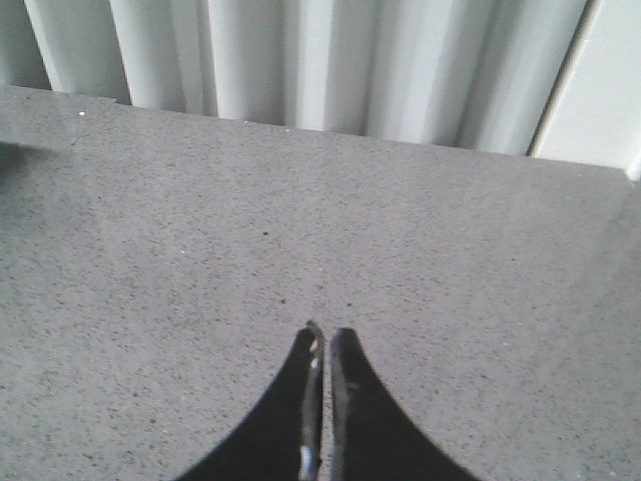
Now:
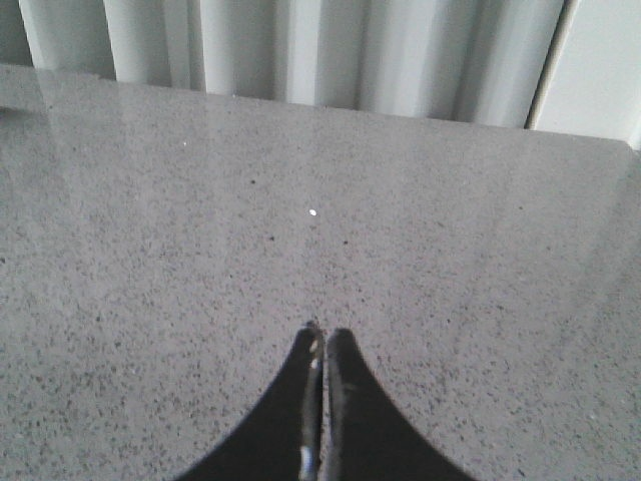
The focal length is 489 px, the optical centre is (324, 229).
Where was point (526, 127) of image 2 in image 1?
[528, 155]
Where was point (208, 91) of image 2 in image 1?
[221, 116]
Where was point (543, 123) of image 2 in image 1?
[545, 151]
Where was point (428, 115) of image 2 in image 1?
[433, 142]
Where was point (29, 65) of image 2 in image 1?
[47, 88]
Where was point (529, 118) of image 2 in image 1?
[531, 147]
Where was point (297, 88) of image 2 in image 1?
[307, 113]
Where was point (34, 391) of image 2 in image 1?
[94, 472]
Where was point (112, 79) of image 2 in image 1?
[128, 104]
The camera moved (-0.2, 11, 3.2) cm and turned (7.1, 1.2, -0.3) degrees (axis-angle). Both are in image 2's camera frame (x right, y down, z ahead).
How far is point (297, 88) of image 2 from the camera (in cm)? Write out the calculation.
Same point in image 1: (307, 113)
Lens distortion: small
Without the rotation = (307, 113) rotated by (-7.1, -1.2, 0.3) degrees = (298, 175)
Shift in y = 175 - 88 = 87 px
Pixels from centre = 175 - 229 = -54 px
Depth = (focal length * move down - pixels from centre * move ahead) / shift = (489 * 11 - (-54) * 3.2) / 87 = (5379 - (-172.8)) / 87 = 5551.8 / 87 = 63.8 cm
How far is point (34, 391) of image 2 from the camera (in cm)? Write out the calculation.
Same point in image 1: (94, 472)
Lens distortion: small
Without the rotation = (94, 472) rotated by (-7.1, -1.2, 0.3) degrees = (62, 555)
Shift in y = 555 - 391 = 164 px
Pixels from centre = 555 - 229 = 326 px
Depth = (focal length * move down - pixels from centre * move ahead) / shift = (489 * 11 - 326 * 3.2) / 164 = (5379 - 1043.2) / 164 = 4335.8 / 164 = 26.4 cm
